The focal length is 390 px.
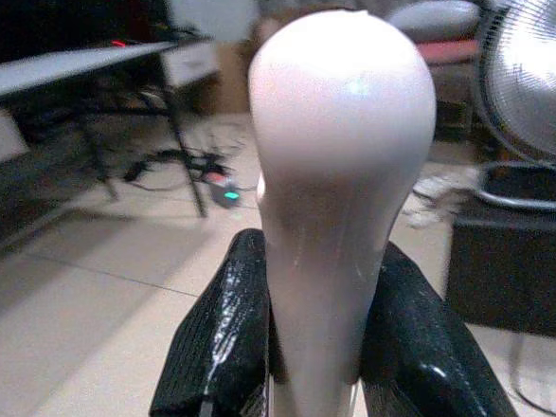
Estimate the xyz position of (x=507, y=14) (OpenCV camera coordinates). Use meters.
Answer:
(0.453, -0.383, 0.765)

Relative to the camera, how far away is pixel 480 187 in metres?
0.887

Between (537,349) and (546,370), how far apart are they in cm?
5.4

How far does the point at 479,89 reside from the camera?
83.2 cm

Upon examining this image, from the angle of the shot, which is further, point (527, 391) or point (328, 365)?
point (527, 391)

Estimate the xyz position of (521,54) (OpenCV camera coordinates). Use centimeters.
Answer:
(47.9, -30.3, 76.0)

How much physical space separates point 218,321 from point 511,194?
3.097ft

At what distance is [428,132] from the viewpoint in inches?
2.40

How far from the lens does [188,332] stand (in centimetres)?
6.3

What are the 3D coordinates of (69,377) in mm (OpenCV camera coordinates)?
(-508, 412, 935)

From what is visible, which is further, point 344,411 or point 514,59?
point 514,59

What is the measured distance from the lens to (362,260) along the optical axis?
0.059 m

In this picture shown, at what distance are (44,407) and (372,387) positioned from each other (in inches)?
41.71

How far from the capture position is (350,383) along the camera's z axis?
0.081 metres

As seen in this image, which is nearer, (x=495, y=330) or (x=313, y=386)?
(x=313, y=386)

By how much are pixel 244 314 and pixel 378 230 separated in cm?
2.5

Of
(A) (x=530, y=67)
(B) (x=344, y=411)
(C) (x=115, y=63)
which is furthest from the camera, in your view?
(C) (x=115, y=63)

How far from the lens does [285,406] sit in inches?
3.16

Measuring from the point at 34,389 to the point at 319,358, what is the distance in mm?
1116

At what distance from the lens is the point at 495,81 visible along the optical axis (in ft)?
2.588

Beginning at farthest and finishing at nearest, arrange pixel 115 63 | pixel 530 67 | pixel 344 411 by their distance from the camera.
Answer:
pixel 115 63 → pixel 530 67 → pixel 344 411

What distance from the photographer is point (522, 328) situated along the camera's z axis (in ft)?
2.912

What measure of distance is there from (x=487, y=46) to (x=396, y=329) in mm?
912
